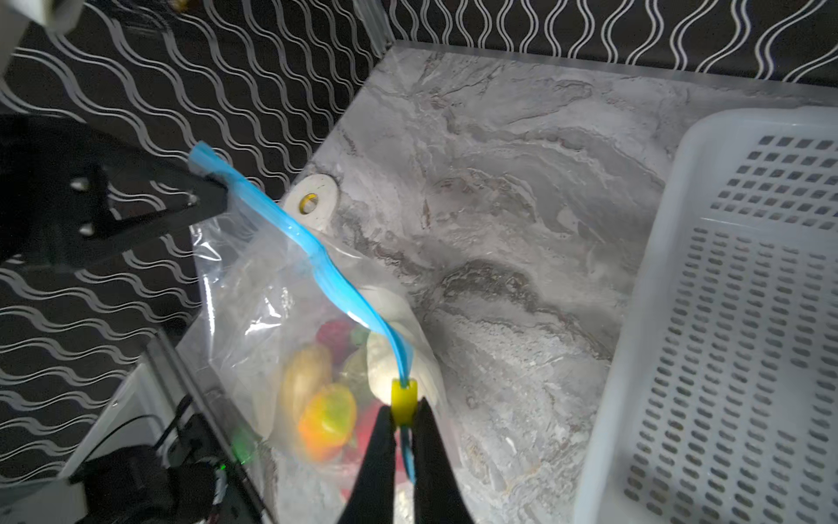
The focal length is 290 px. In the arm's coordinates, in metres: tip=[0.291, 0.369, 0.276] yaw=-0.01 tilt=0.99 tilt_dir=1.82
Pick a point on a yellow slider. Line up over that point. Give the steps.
Yellow slider: pixel (404, 395)
Where the gripper would land: (491, 413)
Error right in the image ≈ 0.004 m
Error up in the image ≈ 0.007 m
Image right, in the arm's axes = (cos(yaw), sin(yaw)) = (cos(-0.01), sin(-0.01)) = (1.000, -0.010)
Image up, in the arm's axes = (-sin(yaw), cos(yaw)) = (0.010, 1.000)
Move = error right × image right + error up × image up = 0.004 × (1.000, -0.010) + 0.007 × (0.010, 1.000) = (0.004, 0.007) m
Goal = tip + move = (0.291, 0.369) + (0.004, 0.007) = (0.295, 0.376) m
Length of the move = √(0.004² + 0.007²) = 0.008 m
Lined up before moving (within 0.02 m)? 0.008 < 0.02, so yes
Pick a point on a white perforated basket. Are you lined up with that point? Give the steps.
White perforated basket: pixel (734, 318)
Where the gripper would land: (491, 413)
Error right in the image ≈ 0.228 m
Error up in the image ≈ 0.071 m
Image right, in the arm's axes = (cos(yaw), sin(yaw)) = (cos(-0.01), sin(-0.01)) = (1.000, -0.010)
Image up, in the arm's axes = (-sin(yaw), cos(yaw)) = (0.010, 1.000)
Move = error right × image right + error up × image up = 0.228 × (1.000, -0.010) + 0.071 × (0.010, 1.000) = (0.229, 0.069) m
Goal = tip + move = (0.291, 0.369) + (0.229, 0.069) = (0.520, 0.438) m
Length of the move = √(0.229² + 0.069²) = 0.239 m
Lined up (within 0.02 m)? 0.239 ≥ 0.02, so no
